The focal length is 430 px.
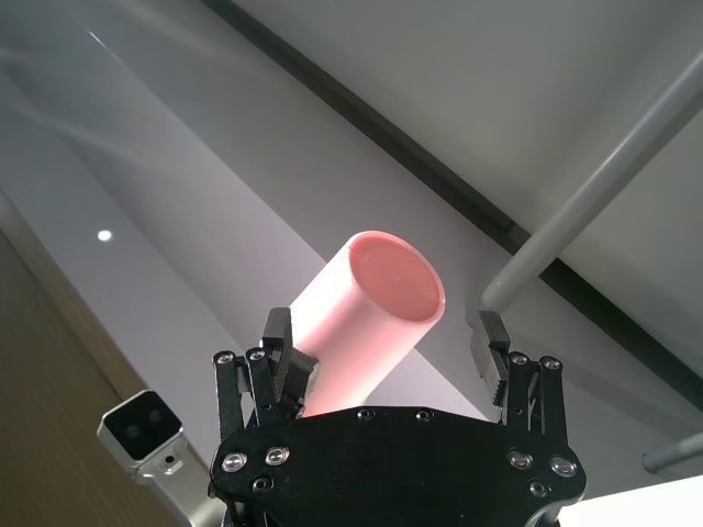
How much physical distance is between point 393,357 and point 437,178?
88.0 centimetres

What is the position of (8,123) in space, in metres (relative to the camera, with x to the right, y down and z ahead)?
(-1.170, -0.490, 1.451)

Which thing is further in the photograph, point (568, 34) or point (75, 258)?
point (75, 258)

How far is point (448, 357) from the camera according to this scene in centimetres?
69.0

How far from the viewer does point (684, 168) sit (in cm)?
64.9

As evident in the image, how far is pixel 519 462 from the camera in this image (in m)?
0.108

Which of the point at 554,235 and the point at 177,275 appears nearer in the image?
the point at 554,235

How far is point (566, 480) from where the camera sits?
10.4 centimetres

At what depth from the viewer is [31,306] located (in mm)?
1172

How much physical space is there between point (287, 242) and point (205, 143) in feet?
0.905

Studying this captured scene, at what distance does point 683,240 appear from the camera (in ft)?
2.262

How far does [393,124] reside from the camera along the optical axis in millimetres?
1012

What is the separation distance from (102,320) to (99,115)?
1.834ft

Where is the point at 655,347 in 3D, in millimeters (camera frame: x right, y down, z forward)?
(582, 154, 828)

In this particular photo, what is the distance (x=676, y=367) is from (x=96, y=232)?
150.7 cm

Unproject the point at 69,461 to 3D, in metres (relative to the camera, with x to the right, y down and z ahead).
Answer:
(-0.665, 0.453, 1.002)

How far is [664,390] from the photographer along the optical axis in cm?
80.6

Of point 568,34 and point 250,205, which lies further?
point 250,205

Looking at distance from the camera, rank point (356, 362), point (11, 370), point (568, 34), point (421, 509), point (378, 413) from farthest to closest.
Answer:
point (11, 370), point (568, 34), point (356, 362), point (378, 413), point (421, 509)

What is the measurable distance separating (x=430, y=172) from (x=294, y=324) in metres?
0.881

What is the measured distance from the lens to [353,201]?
0.888m

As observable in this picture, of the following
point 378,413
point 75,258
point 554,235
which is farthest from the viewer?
point 75,258

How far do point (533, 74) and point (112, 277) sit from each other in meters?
1.173
